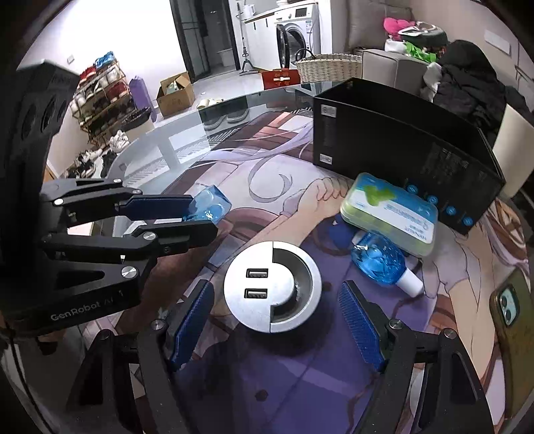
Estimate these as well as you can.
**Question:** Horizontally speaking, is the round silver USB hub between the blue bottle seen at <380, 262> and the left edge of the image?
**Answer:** yes

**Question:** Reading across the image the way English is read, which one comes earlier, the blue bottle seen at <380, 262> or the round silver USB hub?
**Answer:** the round silver USB hub

